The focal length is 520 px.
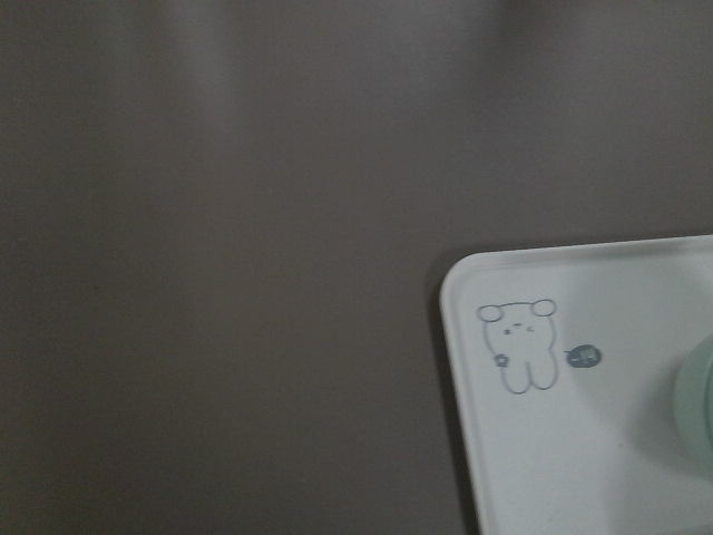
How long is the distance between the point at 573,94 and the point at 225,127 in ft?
0.884

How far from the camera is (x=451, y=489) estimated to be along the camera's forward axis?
0.337 meters

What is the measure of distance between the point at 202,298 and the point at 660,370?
328 millimetres

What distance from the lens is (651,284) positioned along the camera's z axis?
15.32 inches

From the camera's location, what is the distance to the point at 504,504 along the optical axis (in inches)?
13.41

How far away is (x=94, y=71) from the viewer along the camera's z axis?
0.346 meters

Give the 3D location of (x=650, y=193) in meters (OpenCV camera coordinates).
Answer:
(0.229, -0.060, 0.404)

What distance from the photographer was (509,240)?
376 mm

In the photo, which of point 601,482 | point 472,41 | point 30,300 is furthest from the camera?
point 472,41

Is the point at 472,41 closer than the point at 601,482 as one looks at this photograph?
No

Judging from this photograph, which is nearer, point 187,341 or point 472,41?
point 187,341

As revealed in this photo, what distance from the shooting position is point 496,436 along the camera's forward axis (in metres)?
0.348

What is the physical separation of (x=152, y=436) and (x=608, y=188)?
0.367m

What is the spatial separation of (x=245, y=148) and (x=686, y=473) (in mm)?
386

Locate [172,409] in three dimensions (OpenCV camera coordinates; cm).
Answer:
(-11.3, 8.5, 31.7)

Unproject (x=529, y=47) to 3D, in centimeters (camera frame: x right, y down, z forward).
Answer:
(13.7, -17.7, 41.0)

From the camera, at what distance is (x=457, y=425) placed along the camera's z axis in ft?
1.134

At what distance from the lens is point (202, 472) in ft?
1.032

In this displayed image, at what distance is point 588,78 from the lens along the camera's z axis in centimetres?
41.4

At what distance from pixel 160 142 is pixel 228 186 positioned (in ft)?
0.176

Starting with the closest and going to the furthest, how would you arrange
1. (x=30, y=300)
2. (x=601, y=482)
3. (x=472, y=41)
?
1. (x=30, y=300)
2. (x=601, y=482)
3. (x=472, y=41)

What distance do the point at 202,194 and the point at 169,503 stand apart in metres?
0.193
